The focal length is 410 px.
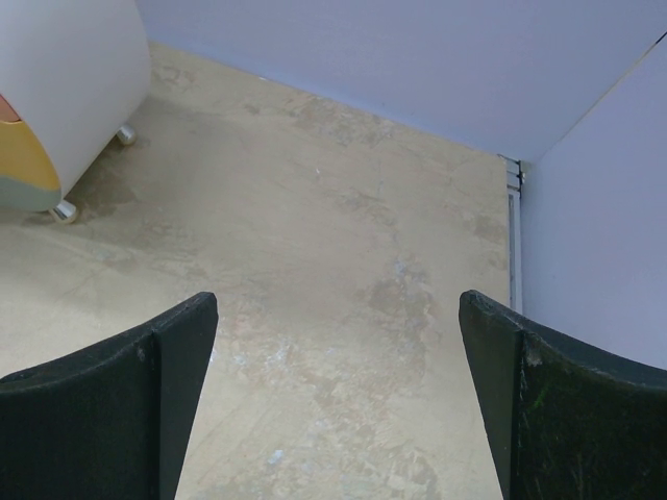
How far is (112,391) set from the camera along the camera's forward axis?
0.268ft

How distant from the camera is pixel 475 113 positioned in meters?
0.624

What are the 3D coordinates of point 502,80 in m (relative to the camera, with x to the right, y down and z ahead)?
(0.229, -0.247, 0.573)

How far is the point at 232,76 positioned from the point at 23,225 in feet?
1.126

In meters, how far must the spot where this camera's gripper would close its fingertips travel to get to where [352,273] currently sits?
0.352

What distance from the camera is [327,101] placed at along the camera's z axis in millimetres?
629

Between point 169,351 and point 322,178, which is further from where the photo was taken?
point 322,178

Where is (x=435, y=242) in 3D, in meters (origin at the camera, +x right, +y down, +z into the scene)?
(0.127, -0.018, 0.552)

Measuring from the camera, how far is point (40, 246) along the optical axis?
42.8cm

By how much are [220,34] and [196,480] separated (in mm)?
574

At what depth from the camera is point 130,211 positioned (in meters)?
0.470

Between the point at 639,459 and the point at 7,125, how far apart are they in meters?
0.392

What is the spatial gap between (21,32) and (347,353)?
392 millimetres

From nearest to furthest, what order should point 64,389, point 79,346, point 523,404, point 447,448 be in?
point 64,389, point 523,404, point 79,346, point 447,448

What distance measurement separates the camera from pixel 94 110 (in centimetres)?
36.4

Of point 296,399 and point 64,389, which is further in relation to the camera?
point 296,399

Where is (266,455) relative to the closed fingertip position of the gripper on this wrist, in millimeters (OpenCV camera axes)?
(-70, 176, 239)

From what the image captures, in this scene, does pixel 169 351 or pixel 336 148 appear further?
pixel 336 148

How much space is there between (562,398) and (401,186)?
52.1 centimetres

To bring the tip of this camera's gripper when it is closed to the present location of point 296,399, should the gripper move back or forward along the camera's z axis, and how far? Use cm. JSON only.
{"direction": "forward", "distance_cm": 26.9}

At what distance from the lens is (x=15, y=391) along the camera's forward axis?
61 millimetres

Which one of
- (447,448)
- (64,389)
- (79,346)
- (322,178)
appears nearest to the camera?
(64,389)

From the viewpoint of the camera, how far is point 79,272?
426mm

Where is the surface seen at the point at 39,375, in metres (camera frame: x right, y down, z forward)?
(-0.056, 0.022, 0.076)

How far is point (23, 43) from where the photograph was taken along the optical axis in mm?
288

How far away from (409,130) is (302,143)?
0.177m

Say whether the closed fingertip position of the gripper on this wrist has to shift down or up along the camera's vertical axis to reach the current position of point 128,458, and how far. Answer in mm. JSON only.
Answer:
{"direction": "down", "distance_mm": 28}
